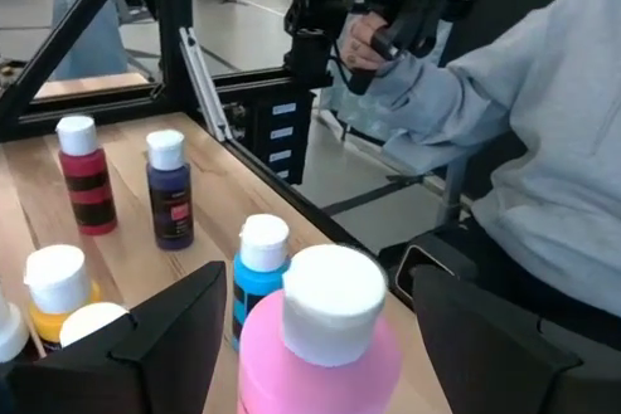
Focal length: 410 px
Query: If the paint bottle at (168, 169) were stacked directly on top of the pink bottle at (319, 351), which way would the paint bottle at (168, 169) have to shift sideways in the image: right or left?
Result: right
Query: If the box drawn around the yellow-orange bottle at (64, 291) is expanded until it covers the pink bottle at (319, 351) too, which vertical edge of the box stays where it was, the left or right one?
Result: left
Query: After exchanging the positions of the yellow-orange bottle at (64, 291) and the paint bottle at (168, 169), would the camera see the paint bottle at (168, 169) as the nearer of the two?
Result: yes
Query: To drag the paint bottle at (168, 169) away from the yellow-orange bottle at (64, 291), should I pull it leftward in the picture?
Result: no
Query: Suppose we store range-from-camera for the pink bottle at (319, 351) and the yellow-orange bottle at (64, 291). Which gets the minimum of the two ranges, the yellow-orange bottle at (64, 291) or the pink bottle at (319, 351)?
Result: the pink bottle
